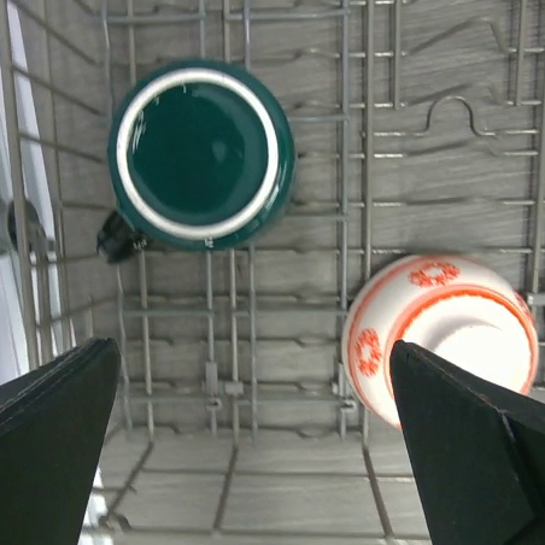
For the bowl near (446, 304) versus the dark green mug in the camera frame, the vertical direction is down.
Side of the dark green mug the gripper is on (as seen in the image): right
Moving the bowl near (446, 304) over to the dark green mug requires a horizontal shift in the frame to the left.
